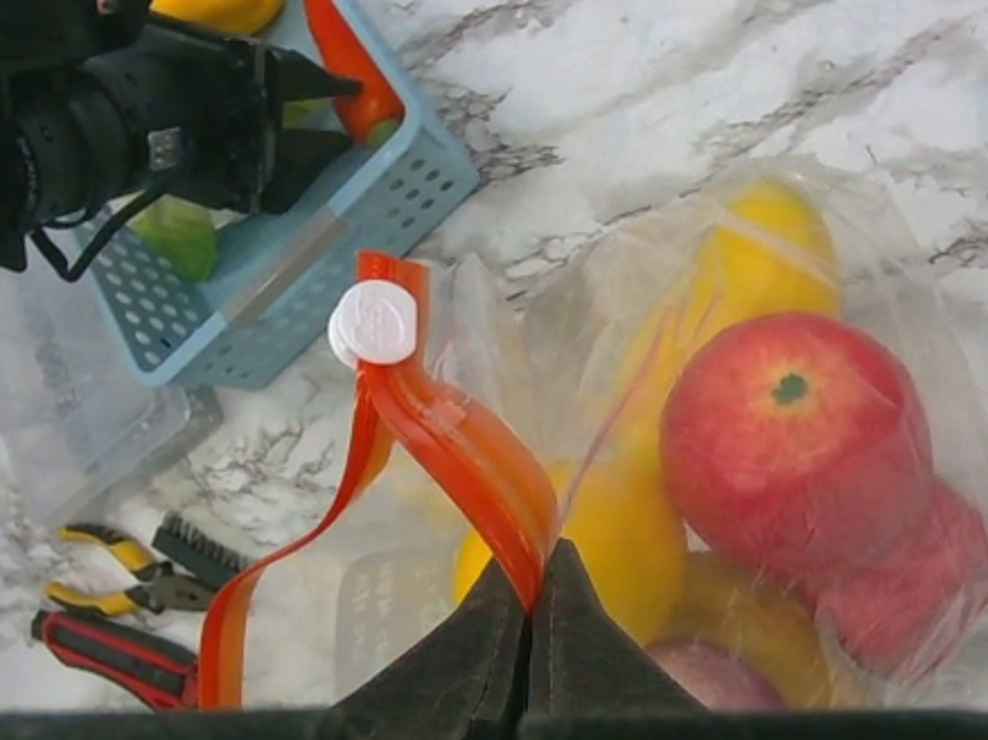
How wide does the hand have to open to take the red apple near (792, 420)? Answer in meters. 0.079
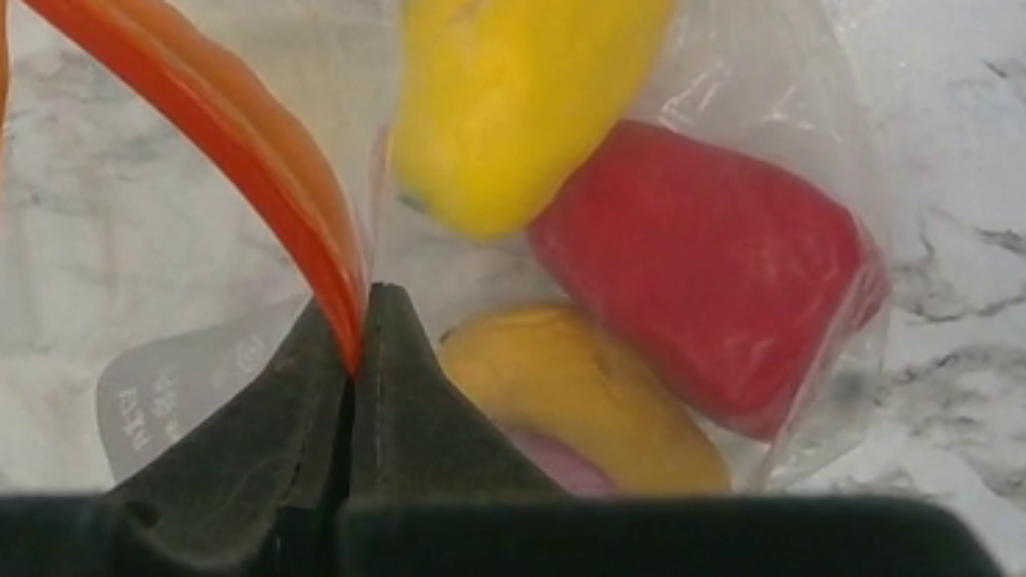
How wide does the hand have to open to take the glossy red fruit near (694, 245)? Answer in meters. 0.081
